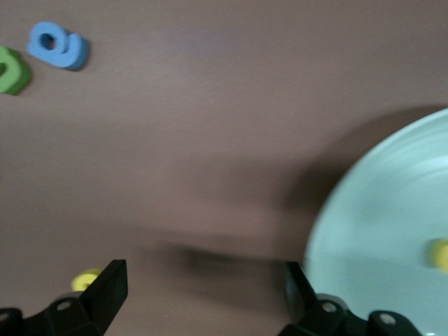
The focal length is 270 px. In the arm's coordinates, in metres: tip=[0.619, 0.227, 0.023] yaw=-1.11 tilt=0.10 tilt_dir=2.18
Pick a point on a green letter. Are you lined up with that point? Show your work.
Green letter: at (12, 71)
Spot straight below the gripper: (213, 249)
Offset right in the image ≈ -0.129 m
Offset up in the image ≈ 0.123 m
Image right, in the arm's axes = (cos(yaw), sin(yaw)) = (cos(-1.11), sin(-1.11)) = (0.445, -0.896)
Image up, in the arm's axes = (-sin(yaw), cos(yaw)) = (0.896, 0.445)
Move = offset right * image right + offset up * image up = -0.129 * (0.445, -0.896) + 0.123 * (0.896, 0.445) = (0.053, 0.170) m
Goal = tip + move = (0.619, 0.227) + (0.053, 0.170) = (0.672, 0.397) m
Length of the move = sqrt(0.053^2 + 0.170^2) = 0.178 m
Lined up (within 0.02 m)? 0.178 >= 0.02, so no
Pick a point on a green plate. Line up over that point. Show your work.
Green plate: at (378, 230)
Spot straight below the gripper: (213, 249)
Offset right in the image ≈ 0.107 m
Offset up in the image ≈ 0.018 m
Image right, in the arm's axes = (cos(yaw), sin(yaw)) = (cos(-1.11), sin(-1.11)) = (0.445, -0.896)
Image up, in the arm's axes = (-sin(yaw), cos(yaw)) = (0.896, 0.445)
Move = offset right * image right + offset up * image up = 0.107 * (0.445, -0.896) + 0.018 * (0.896, 0.445) = (0.064, -0.088) m
Goal = tip + move = (0.619, 0.227) + (0.064, -0.088) = (0.683, 0.139) m
Length of the move = sqrt(0.064^2 + (-0.088)^2) = 0.109 m
Lined up to begin with (within 0.02 m)? 0.109 >= 0.02, so no
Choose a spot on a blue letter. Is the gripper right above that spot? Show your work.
Blue letter: at (57, 47)
Spot straight below the gripper: (213, 249)
Offset right in the image ≈ -0.095 m
Offset up in the image ≈ 0.137 m
Image right, in the arm's axes = (cos(yaw), sin(yaw)) = (cos(-1.11), sin(-1.11)) = (0.445, -0.896)
Image up, in the arm's axes = (-sin(yaw), cos(yaw)) = (0.896, 0.445)
Move = offset right * image right + offset up * image up = -0.095 * (0.445, -0.896) + 0.137 * (0.896, 0.445) = (0.080, 0.146) m
Goal = tip + move = (0.619, 0.227) + (0.080, 0.146) = (0.699, 0.373) m
Length of the move = sqrt(0.080^2 + 0.146^2) = 0.166 m
Lined up (within 0.02 m)? 0.166 >= 0.02, so no
